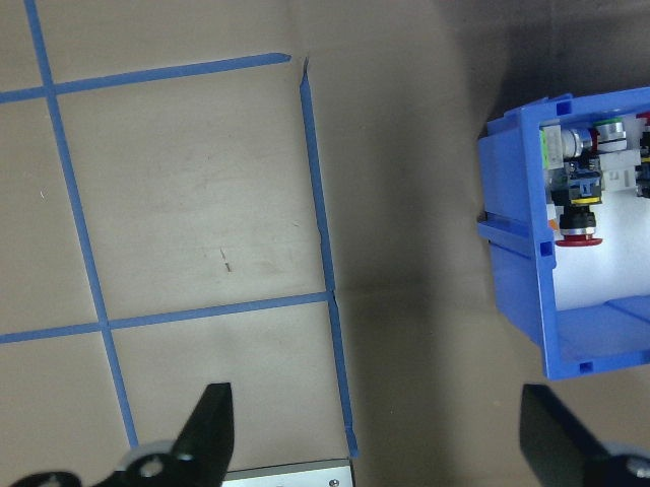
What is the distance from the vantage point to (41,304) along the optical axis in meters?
0.484

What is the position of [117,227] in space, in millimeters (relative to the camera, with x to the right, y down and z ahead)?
(-212, -16, 470)

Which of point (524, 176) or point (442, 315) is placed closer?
point (524, 176)

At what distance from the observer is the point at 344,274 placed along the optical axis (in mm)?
481

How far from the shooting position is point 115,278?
479 mm

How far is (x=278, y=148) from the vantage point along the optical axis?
0.456m

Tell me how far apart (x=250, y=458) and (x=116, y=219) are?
0.294 meters

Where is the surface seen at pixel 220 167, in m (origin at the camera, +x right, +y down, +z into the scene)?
(-0.106, -0.074, 0.460)

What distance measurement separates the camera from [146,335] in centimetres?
49.1

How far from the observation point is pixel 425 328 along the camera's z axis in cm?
49.2

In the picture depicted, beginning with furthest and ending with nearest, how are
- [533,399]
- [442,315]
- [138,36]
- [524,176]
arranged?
1. [442,315]
2. [138,36]
3. [524,176]
4. [533,399]

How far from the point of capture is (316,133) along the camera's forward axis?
0.454 metres

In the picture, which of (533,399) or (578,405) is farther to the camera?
(578,405)

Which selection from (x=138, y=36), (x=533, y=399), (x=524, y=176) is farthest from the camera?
(x=138, y=36)

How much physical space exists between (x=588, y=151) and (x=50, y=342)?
0.557m

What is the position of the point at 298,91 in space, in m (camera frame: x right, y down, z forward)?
(-0.030, -0.145, 0.447)

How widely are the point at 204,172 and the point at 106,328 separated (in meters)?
0.194

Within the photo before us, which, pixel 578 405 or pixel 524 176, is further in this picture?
pixel 578 405

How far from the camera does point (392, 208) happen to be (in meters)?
0.468

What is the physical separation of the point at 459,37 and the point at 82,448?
22.80 inches

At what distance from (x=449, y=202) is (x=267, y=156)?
185mm

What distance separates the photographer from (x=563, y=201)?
0.419 meters

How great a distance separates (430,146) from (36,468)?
549 millimetres
